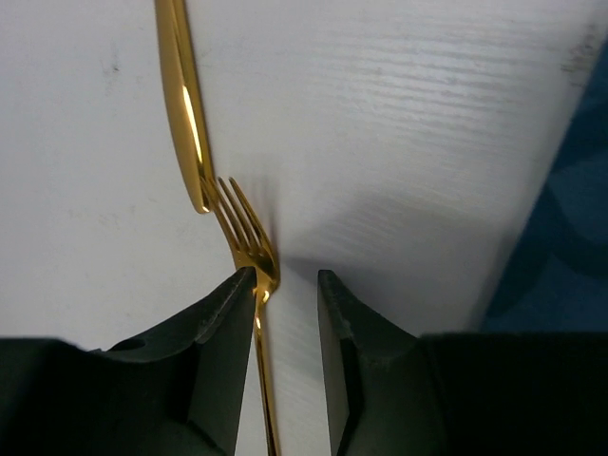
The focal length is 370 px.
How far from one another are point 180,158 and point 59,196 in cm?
12.4

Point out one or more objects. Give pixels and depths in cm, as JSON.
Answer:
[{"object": "mat", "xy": [579, 238], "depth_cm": 10.1}, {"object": "gold fork", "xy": [245, 233], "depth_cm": 16.2}, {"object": "white dinner table", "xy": [427, 114], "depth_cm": 11.4}]

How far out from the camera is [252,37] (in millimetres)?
138

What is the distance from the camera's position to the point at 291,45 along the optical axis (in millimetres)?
131

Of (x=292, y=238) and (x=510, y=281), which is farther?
(x=292, y=238)

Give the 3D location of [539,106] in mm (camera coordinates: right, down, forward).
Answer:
(65, -34, 99)

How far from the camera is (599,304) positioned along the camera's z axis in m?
0.102

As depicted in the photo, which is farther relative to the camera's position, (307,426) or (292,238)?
(307,426)

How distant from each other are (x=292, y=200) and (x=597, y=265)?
0.100 m

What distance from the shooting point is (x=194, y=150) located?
16.3 centimetres

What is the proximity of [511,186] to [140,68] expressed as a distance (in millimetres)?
164

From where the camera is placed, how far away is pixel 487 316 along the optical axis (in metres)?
0.120

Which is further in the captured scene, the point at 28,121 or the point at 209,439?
the point at 28,121

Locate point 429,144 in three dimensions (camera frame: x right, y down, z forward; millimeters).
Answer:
(41, -28, 116)

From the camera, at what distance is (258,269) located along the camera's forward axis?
0.531ft

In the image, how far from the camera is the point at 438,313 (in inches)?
5.09

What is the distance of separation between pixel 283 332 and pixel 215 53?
0.122 meters

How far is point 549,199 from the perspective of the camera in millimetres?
102
